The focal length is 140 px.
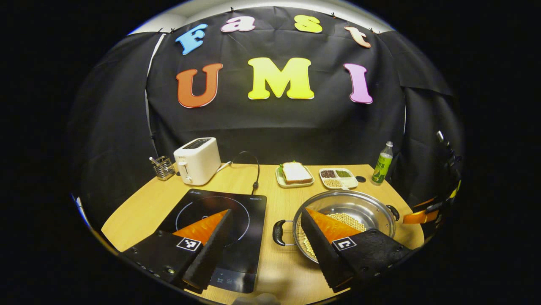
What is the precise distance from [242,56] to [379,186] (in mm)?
974

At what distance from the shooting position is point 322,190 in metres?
0.438

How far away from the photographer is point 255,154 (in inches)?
28.08

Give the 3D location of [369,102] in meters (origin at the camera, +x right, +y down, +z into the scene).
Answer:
(0.575, -0.338, 0.569)

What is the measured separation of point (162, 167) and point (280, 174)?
51.9 cm

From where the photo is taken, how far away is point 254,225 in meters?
0.264

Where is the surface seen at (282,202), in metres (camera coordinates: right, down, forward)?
(0.042, 0.171, 0.396)

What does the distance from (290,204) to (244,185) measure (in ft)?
0.645

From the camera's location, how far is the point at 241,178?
1.753 feet

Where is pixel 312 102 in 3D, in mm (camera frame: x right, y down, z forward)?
(215, -296, 615)

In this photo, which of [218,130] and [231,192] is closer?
[231,192]

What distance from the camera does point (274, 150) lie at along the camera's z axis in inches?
27.71

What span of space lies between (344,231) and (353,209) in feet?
0.944

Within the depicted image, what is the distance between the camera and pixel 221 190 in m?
0.458

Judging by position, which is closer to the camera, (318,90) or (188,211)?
(188,211)

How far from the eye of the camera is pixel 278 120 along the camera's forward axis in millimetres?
655

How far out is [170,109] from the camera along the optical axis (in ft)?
2.004

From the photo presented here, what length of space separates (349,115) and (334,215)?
1.951 ft

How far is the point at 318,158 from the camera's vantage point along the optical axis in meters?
0.713

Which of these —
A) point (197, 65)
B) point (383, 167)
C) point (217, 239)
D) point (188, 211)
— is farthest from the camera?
point (197, 65)

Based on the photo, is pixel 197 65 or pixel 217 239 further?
pixel 197 65

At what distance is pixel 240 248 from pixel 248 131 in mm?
587

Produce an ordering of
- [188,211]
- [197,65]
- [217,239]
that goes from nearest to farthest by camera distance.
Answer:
[217,239] → [188,211] → [197,65]
